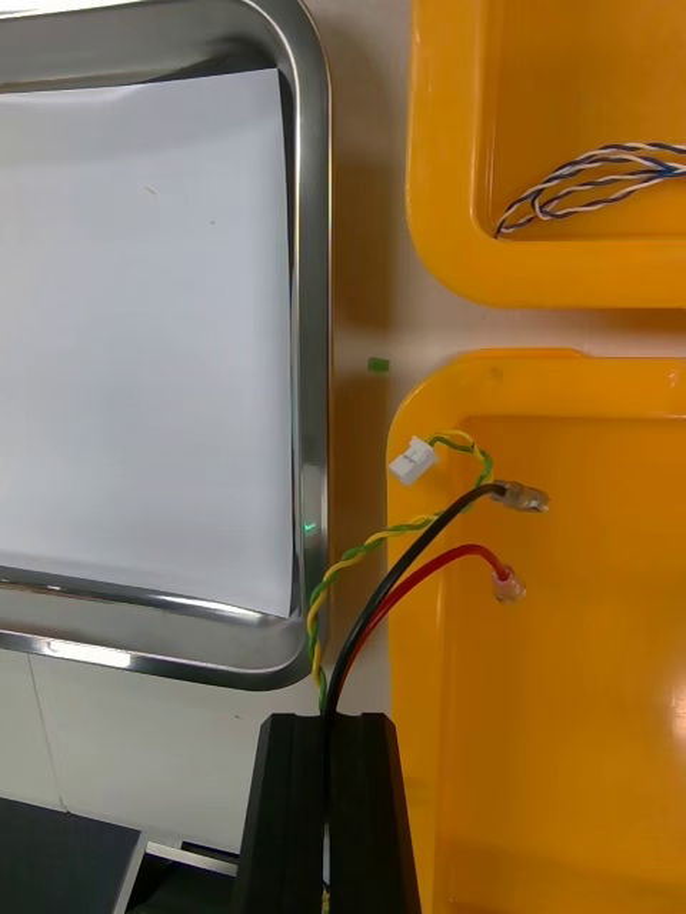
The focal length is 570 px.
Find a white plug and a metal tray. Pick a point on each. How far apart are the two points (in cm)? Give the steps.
White plug: at (418, 459), depth ~ 14.3 cm
Metal tray: at (177, 636), depth ~ 25.1 cm
Difference in the image plane ~ 12.1 cm
Depth difference = 25.1 - 14.3 = 10.8 cm
Total distance = sqrt(difference in the image plane**2 + depth difference**2) = sqrt(12.1**2 + 10.8**2) = 16.2 cm
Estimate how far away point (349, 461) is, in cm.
23.2
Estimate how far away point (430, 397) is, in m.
0.147
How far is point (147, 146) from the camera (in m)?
0.207
